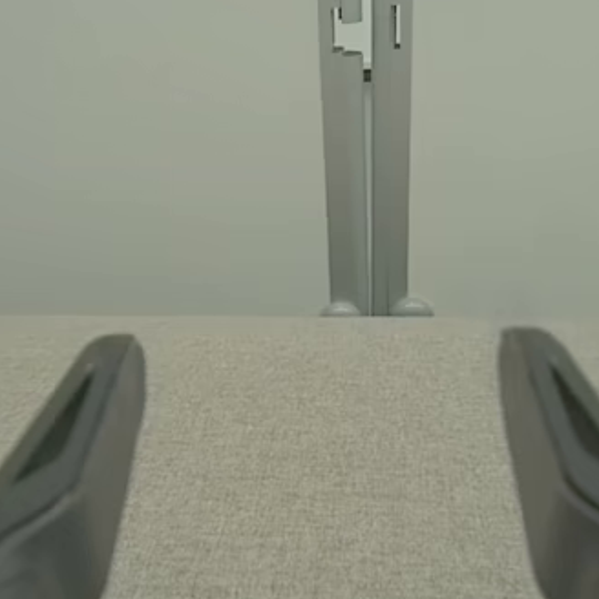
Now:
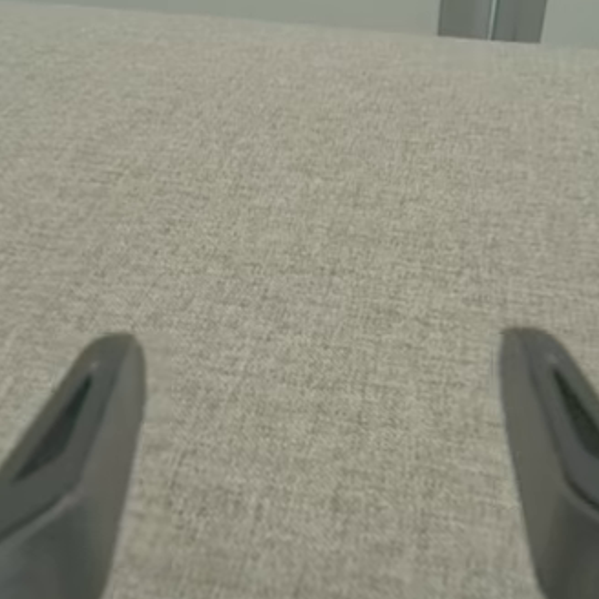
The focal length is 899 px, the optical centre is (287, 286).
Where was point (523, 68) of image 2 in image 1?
[370, 340]
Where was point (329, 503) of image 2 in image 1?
[271, 588]
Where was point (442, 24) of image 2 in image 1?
[333, 289]
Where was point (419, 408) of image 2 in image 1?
[312, 540]
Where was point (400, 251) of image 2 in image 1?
[299, 462]
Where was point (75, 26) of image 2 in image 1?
[82, 336]
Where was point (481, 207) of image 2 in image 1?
[342, 433]
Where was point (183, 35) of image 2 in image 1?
[155, 337]
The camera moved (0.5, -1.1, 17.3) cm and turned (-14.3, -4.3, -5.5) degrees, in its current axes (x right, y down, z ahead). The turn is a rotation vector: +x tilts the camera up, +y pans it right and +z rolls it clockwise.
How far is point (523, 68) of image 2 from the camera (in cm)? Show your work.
In image 1: (370, 340)
Lens distortion: small
Without the rotation = (370, 340) rotated by (14.3, 4.3, 5.5) degrees = (446, 124)
Shift in x = 446 - 523 = -77 px
Pixels from centre = 446 - 287 = 159 px
Depth = (focal length * move right - pixels from centre * move ahead) / shift = (899 * 0.5 - 159 * 17.3) / (-77) = (449.5 - 2750.7) / (-77) = -2301.2 / (-77) = 29.9 cm
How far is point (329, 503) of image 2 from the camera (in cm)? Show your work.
In image 1: (271, 588)
Lens distortion: small
Without the rotation = (271, 588) rotated by (14.3, 4.3, 5.5) degrees = (321, 354)
Shift in y = 354 - 503 = -149 px
Pixels from centre = 354 - 286 = 68 px
Depth = (focal length * move down - pixels from centre * move ahead) / shift = (899 * (-1.1) - 68 * 17.3) / (-149) = (-988.9 - 1176.4) / (-149) = -2165.3 / (-149) = 14.5 cm
